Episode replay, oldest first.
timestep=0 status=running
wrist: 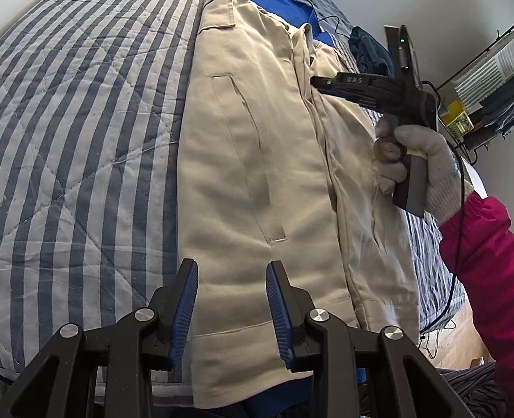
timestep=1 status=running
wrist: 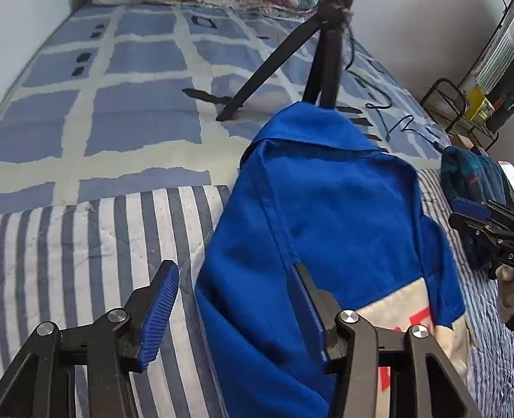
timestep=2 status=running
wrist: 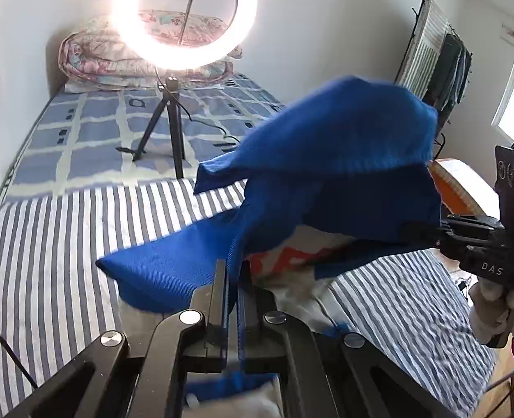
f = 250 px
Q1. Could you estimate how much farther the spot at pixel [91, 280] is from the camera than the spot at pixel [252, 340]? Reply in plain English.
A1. Subtracting the depth of the spot at pixel [252, 340] from that of the spot at pixel [91, 280] gives 19.6 centimeters.

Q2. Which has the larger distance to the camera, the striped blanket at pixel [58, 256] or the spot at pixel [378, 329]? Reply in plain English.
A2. From the camera's viewpoint, the farther of the striped blanket at pixel [58, 256] and the spot at pixel [378, 329] is the spot at pixel [378, 329].

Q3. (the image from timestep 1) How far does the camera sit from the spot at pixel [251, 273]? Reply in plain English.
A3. From the lens, the spot at pixel [251, 273] is about 16.2 centimeters away.

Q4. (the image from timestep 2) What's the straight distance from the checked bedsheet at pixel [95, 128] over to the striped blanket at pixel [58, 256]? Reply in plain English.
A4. A string stretched from the checked bedsheet at pixel [95, 128] to the striped blanket at pixel [58, 256] would measure 42.9 centimeters.

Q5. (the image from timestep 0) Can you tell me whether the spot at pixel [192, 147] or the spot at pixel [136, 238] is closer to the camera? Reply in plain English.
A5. Of the two, the spot at pixel [192, 147] and the spot at pixel [136, 238], the one nearest the camera is the spot at pixel [136, 238].

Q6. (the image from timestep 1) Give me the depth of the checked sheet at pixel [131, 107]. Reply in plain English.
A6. Relative to the camera, the checked sheet at pixel [131, 107] sits at a depth of 24.0 centimeters.

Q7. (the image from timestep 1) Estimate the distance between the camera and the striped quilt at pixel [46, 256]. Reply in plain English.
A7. The estimated depth of the striped quilt at pixel [46, 256] from the camera is 12.3 centimeters.

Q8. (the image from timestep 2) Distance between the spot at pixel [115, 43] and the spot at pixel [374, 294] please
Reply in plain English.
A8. From the spot at pixel [115, 43] to the spot at pixel [374, 294] it is 106.4 centimeters.

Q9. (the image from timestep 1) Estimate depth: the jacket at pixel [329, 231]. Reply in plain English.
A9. The jacket at pixel [329, 231] sits 20.1 centimeters from the camera.

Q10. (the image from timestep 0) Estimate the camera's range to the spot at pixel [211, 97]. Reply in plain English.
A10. The spot at pixel [211, 97] lies at roughly 20.4 centimeters from the camera.

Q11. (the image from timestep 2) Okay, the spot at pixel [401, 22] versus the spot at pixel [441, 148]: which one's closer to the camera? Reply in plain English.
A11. Looking at the spot at pixel [401, 22] and the spot at pixel [441, 148], what sits nearer the lens is the spot at pixel [401, 22].

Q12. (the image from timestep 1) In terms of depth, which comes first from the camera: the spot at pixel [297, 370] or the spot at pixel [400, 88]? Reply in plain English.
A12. Of the spot at pixel [297, 370] and the spot at pixel [400, 88], the one in front from the camera's view is the spot at pixel [297, 370].

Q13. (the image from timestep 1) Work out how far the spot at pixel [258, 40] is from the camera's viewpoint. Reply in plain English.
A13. Seen from the camera, the spot at pixel [258, 40] lies at a depth of 45.8 centimeters.

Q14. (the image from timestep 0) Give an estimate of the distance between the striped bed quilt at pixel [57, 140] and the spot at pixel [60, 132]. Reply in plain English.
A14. Going straight from the striped bed quilt at pixel [57, 140] to the spot at pixel [60, 132] covers 0.7 centimeters.

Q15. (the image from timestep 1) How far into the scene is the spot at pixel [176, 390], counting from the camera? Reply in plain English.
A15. The distance between the lens and the spot at pixel [176, 390] is 11.7 centimeters.

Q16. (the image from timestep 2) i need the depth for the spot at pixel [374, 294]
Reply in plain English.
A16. Relative to the camera, the spot at pixel [374, 294] sits at a depth of 40.4 centimeters.

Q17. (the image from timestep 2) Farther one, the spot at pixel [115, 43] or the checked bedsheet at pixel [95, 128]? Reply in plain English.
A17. Between the spot at pixel [115, 43] and the checked bedsheet at pixel [95, 128], the more distant from the lens is the spot at pixel [115, 43].

